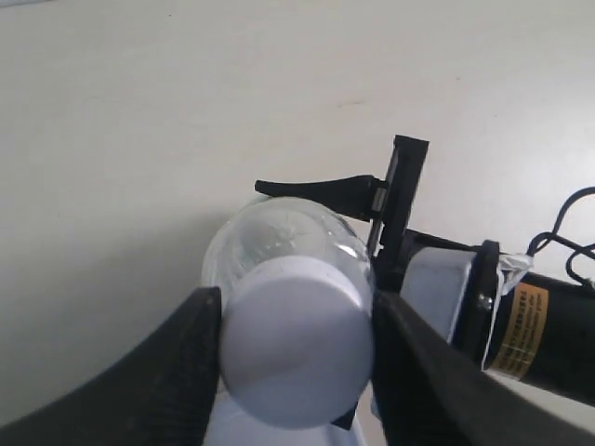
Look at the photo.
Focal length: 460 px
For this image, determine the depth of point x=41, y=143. 31.2 cm.
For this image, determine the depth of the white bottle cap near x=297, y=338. 9.9 cm.
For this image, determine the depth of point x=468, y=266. 16.3 cm.
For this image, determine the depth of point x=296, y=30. 38.2 cm.
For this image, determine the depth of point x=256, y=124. 35.4 cm.
